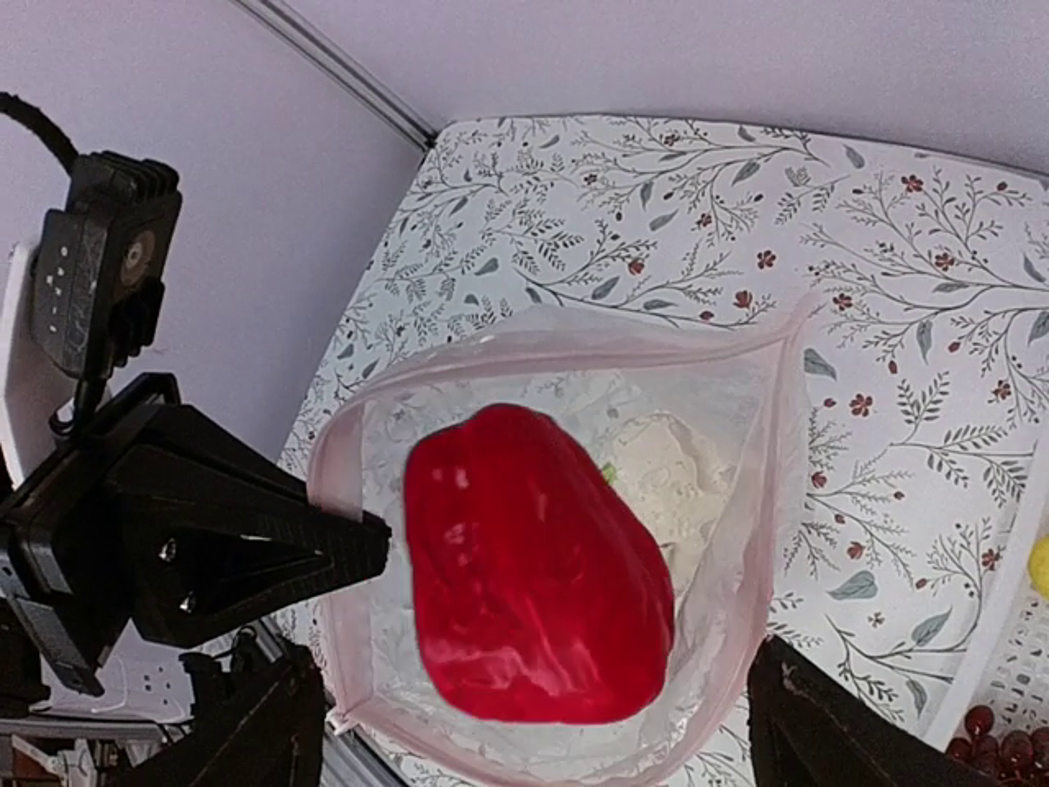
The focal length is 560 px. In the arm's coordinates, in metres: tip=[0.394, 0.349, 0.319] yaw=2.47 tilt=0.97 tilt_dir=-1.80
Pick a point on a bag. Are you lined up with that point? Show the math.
Bag: pixel (718, 389)
Where the gripper would land if lowered vertically: (609, 660)
Offset right in the picture ≈ -0.022 m, ignoring height (the point only appears right of the landing spot because of the viewpoint)
Offset up in the picture ≈ 0.166 m
Picture right, in the arm's axes = (cos(yaw), sin(yaw)) = (cos(2.47), sin(2.47)) = (-0.783, 0.622)
Picture up, in the arm's axes = (-sin(yaw), cos(yaw)) = (-0.622, -0.783)
Move = offset right · picture right + offset up · picture up = -0.022 · (-0.783, 0.622) + 0.166 · (-0.622, -0.783) = (-0.086, -0.144) m
New position = tip + move = (0.394, 0.349) + (-0.086, -0.144) = (0.308, 0.205) m
Length of the move = √((-0.086)² + (-0.144)²) = 0.168 m
Lined up (within 0.02 m)? 0.168 ≥ 0.02, so no
